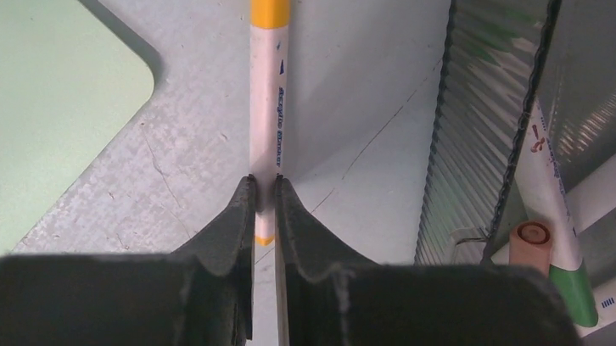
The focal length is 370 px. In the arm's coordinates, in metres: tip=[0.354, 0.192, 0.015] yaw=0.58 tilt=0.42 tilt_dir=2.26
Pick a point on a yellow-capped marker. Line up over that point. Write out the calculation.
Yellow-capped marker: pixel (271, 82)
Spot straight below the gripper: (267, 177)
Offset right in the image ≈ 0.002 m
Offset up in the image ≈ 0.044 m
Image right, in the arm's axes = (cos(yaw), sin(yaw)) = (cos(0.58), sin(0.58)) = (0.836, 0.548)
Image up, in the arm's axes = (-sin(yaw), cos(yaw)) = (-0.548, 0.836)
Move = offset right × image right + offset up × image up = 0.002 × (0.836, 0.548) + 0.044 × (-0.548, 0.836) = (-0.022, 0.038) m
Target = tip + move = (0.354, 0.192) + (-0.022, 0.038) = (0.332, 0.230) m
Length of the move = √((-0.022)² + 0.038²) = 0.044 m
Lined up before the move (within 0.02 m)? 0.044 ≥ 0.02, so no
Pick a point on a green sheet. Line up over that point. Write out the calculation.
Green sheet: pixel (10, 67)
Spot straight below the gripper: (267, 177)
Offset right in the image ≈ -0.096 m
Offset up in the image ≈ 0.046 m
Image right, in the arm's axes = (cos(yaw), sin(yaw)) = (cos(0.58), sin(0.58)) = (0.836, 0.548)
Image up, in the arm's axes = (-sin(yaw), cos(yaw)) = (-0.548, 0.836)
Move = offset right × image right + offset up × image up = -0.096 × (0.836, 0.548) + 0.046 × (-0.548, 0.836) = (-0.105, -0.014) m
Target = tip + move = (0.354, 0.192) + (-0.105, -0.014) = (0.249, 0.178) m
Length of the move = √((-0.105)² + (-0.014)²) = 0.106 m
Lined up before the move (within 0.02 m)? 0.106 ≥ 0.02, so no
